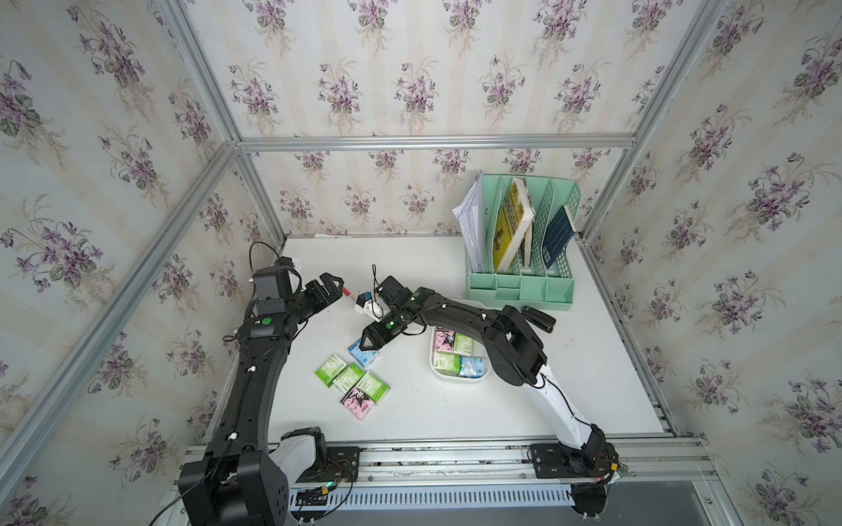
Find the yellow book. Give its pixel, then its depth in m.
(508, 243), 0.996 m
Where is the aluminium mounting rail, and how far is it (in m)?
(648, 460), 0.770 m
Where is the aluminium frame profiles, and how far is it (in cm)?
(643, 363), 96.3 cm
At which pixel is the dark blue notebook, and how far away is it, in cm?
(554, 241), 108.7 cm
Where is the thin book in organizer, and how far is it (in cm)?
(528, 245), 105.3 cm
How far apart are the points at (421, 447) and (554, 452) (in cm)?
31.6
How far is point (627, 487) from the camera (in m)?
0.718
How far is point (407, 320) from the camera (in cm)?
73.9
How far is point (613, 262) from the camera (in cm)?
112.1
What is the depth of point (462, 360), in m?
0.886
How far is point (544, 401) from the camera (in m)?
0.612
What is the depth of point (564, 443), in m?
0.659
